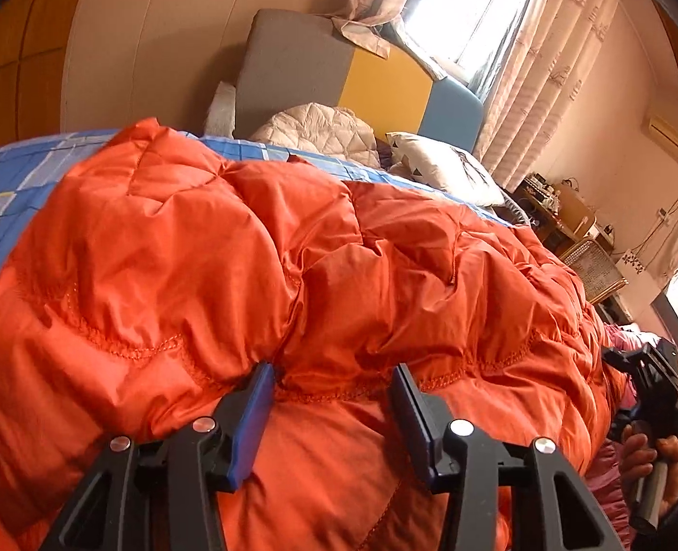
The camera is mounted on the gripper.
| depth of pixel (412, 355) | 12.1 centimeters |
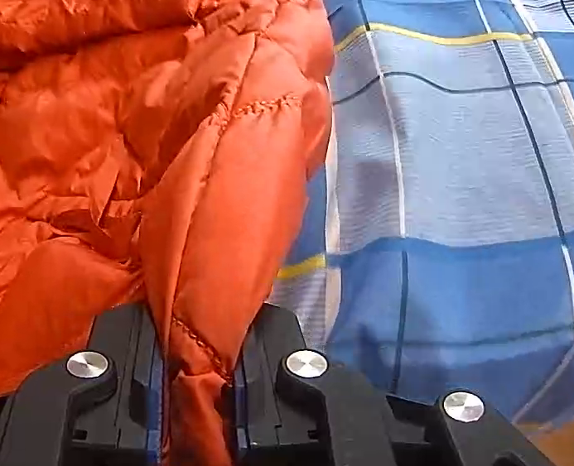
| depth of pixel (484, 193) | 27.4 centimeters |
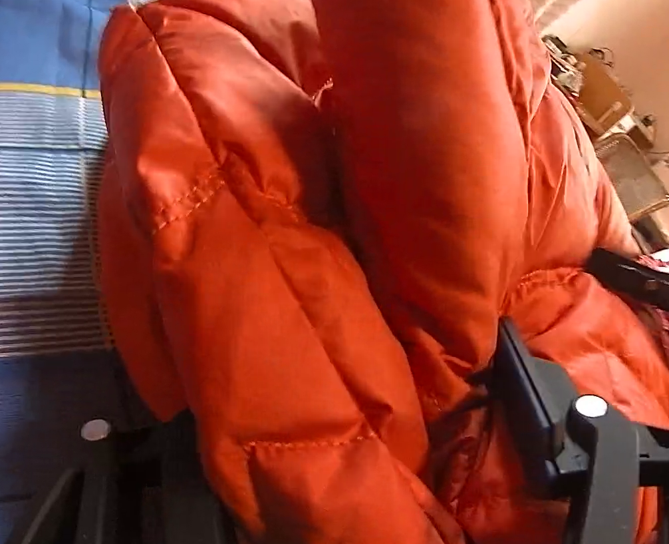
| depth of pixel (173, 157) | 7.7 centimeters |
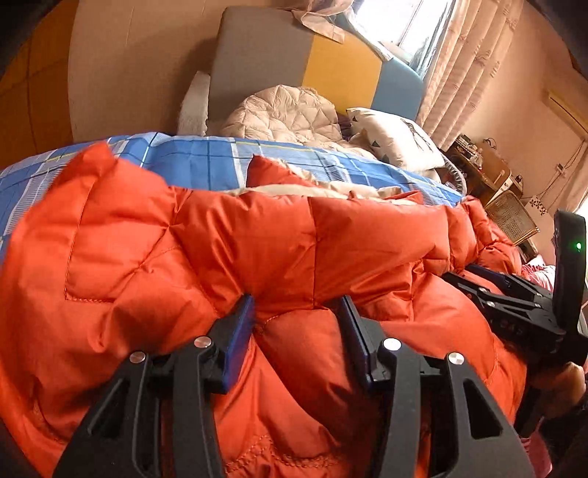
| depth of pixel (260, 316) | 11.9 centimeters |
